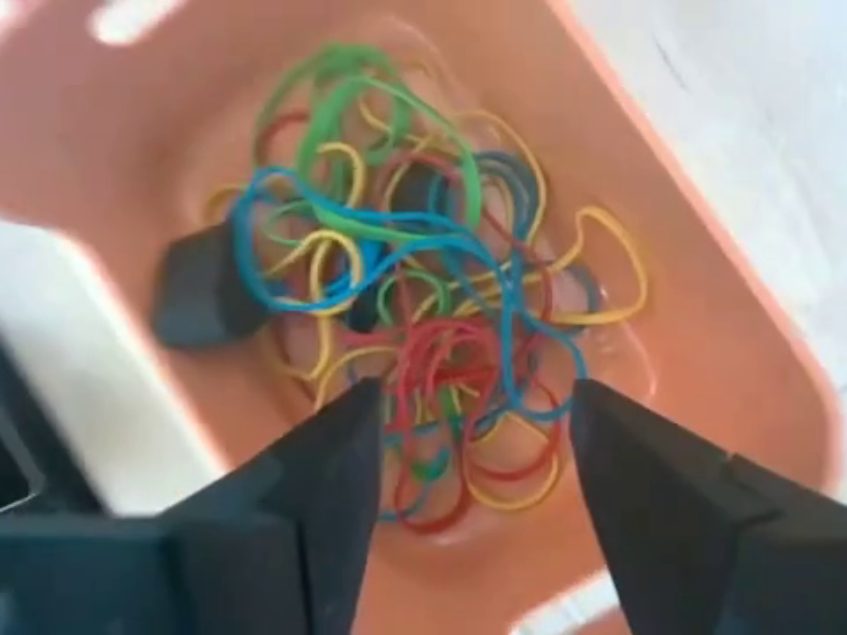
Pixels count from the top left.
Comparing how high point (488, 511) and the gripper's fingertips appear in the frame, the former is lower.
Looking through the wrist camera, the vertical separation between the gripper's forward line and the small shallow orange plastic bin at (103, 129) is 0.048 m up.
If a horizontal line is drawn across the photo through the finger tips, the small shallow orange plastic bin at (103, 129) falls above it.
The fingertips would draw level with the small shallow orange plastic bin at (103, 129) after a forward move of 0.083 m.
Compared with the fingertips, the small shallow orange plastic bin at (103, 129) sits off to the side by 0.106 m to the left.
